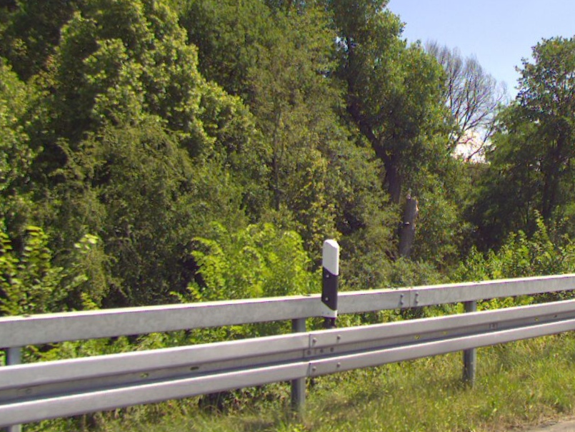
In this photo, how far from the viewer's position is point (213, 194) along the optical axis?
24.7 m

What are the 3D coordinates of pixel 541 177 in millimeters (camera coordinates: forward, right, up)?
(48949, 18135, 2650)

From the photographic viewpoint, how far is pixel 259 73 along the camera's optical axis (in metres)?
28.0

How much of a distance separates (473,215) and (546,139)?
7.55 m

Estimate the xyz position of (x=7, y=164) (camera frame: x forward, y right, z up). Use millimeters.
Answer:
(25413, -9451, 1664)

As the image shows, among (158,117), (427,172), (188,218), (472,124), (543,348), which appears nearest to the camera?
(543,348)

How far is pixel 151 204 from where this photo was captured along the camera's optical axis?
23592 millimetres

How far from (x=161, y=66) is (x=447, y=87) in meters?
39.3

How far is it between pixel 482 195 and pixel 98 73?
3457 centimetres

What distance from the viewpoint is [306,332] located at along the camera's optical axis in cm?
891

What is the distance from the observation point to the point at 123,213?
76.2 feet

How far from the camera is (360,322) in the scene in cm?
906

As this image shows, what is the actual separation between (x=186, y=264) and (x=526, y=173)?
37933 millimetres

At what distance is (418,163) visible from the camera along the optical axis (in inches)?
1947

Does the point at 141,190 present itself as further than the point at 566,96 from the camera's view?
No

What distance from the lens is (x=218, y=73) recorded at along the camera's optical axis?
4175 centimetres

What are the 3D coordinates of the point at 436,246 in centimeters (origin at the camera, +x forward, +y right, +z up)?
(4601, 986, -191)

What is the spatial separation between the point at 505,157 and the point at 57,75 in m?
35.3

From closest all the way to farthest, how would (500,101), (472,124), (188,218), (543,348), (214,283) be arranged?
(214,283) → (543,348) → (188,218) → (500,101) → (472,124)

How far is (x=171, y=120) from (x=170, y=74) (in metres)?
2.01

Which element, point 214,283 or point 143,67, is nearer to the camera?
point 214,283

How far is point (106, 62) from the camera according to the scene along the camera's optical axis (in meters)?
26.0

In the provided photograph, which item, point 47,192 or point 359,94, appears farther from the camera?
point 359,94
